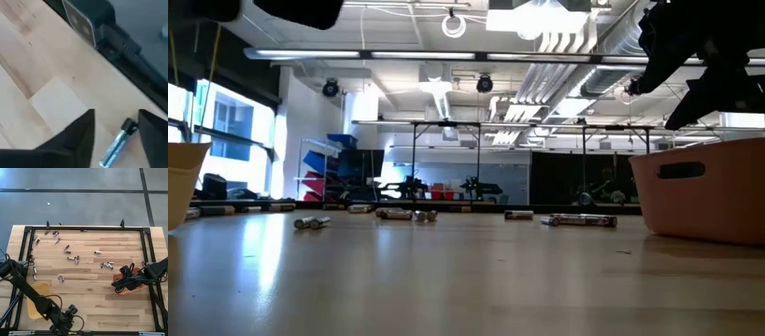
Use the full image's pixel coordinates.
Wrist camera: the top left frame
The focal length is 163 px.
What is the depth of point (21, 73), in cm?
19.2
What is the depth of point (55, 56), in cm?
19.2
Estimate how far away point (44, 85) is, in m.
0.18
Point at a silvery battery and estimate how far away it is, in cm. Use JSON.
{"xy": [116, 145], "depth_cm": 15.4}
